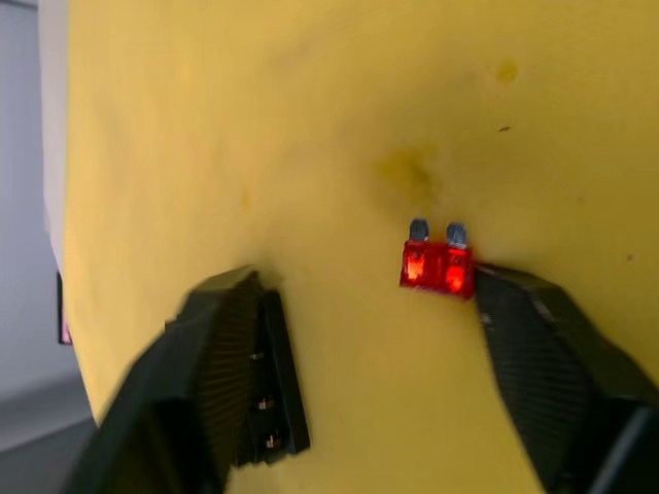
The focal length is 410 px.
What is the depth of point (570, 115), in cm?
7.4
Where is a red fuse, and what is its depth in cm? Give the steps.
Location: (438, 267)
Edges: (402, 254), (474, 263)
Apparent span = √((474 - 402)² + (263 - 254)²) = 73 px
Actual span ≈ 1.6 cm
Distance from the camera = focal length × actual span / apparent span = 410 × 1.6 / 73 = 9.0 cm
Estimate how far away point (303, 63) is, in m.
0.109
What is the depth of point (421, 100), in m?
0.091
